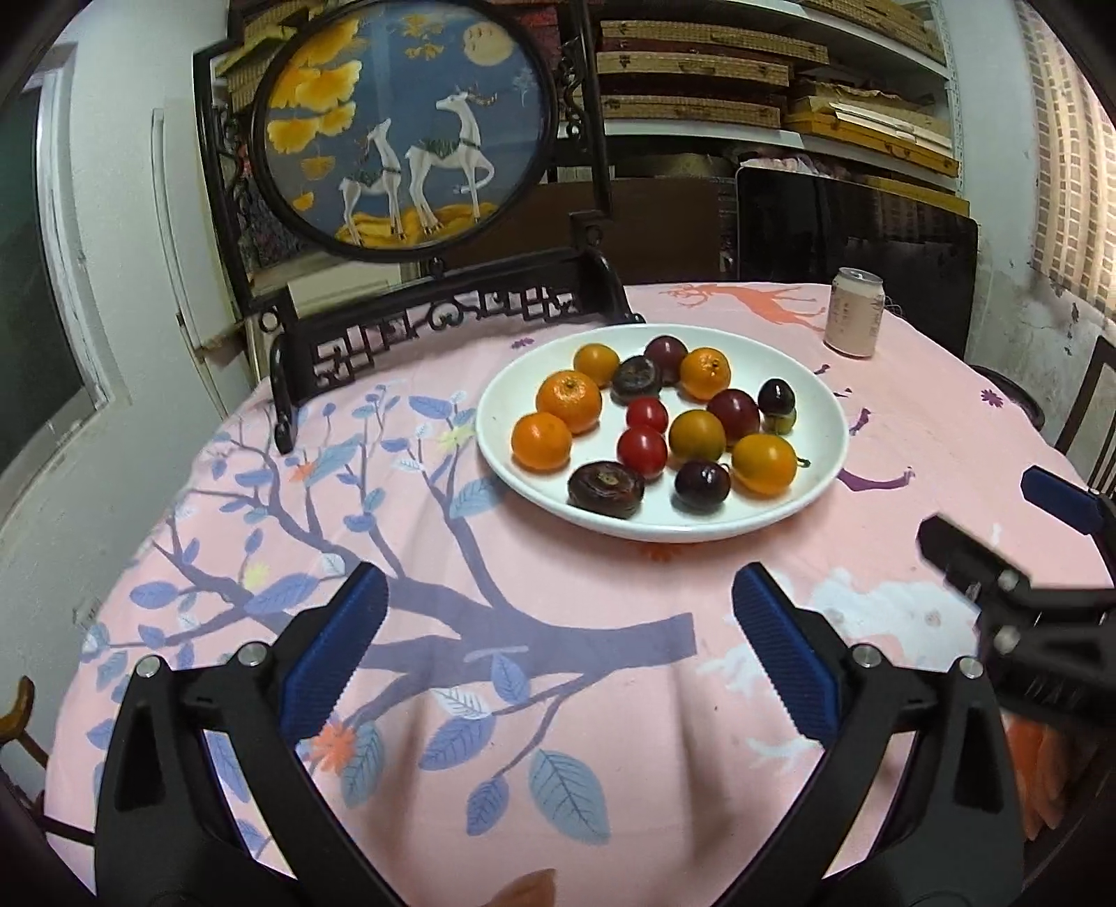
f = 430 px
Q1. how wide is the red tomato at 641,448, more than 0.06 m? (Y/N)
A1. N

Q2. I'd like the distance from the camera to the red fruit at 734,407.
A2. Its depth is about 25.8 cm.

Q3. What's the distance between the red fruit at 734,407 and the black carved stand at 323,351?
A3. Just about 38.7 cm.

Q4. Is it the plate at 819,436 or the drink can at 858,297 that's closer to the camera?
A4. The plate, I think.

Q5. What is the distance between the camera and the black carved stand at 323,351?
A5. Depth: 39.2 cm.

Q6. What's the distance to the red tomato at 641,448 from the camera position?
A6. I'd say 24.4 cm.

